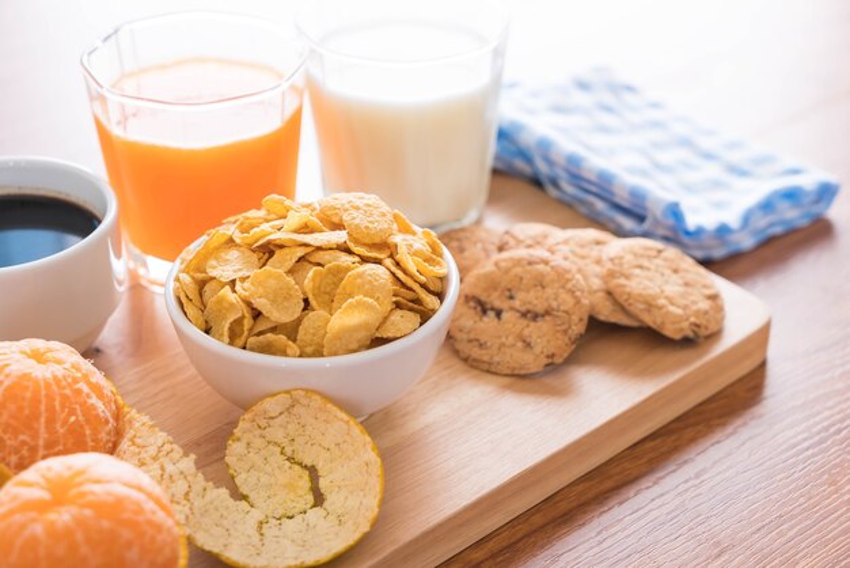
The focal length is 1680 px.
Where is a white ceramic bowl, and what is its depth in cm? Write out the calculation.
Pixel: (317, 374)
Edges: (192, 363), (436, 355)
Size in the image = sqrt((436 - 192)^2 + (363 - 355)^2) = 244 px
Real size ≈ 8.9 cm
Distance from the camera = focal length * real size / size in the image = 1680 * 8.9 / 244 = 61.3 cm
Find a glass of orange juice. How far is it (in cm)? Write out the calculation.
Pixel: (193, 124)
Edges: (141, 279), (231, 15)
Size in the image = sqrt((231 - 141)^2 + (279 - 15)^2) = 279 px
Real size ≈ 11.8 cm
Distance from the camera = focal length * real size / size in the image = 1680 * 11.8 / 279 = 71.1 cm
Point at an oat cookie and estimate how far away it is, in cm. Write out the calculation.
Pixel: (519, 313)
Edges: (454, 345), (583, 281)
Size in the image = sqrt((583 - 454)^2 + (345 - 281)^2) = 144 px
Real size ≈ 5.9 cm
Distance from the camera = focal length * real size / size in the image = 1680 * 5.9 / 144 = 68.8 cm
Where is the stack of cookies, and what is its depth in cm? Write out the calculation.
Pixel: (569, 291)
Edges: (460, 296), (716, 288)
Size in the image = sqrt((716 - 460)^2 + (296 - 288)^2) = 256 px
Real size ≈ 10.6 cm
Distance from the camera = focal length * real size / size in the image = 1680 * 10.6 / 256 = 69.6 cm
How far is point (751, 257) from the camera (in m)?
0.79
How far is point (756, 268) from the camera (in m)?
0.78
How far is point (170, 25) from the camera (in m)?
0.74
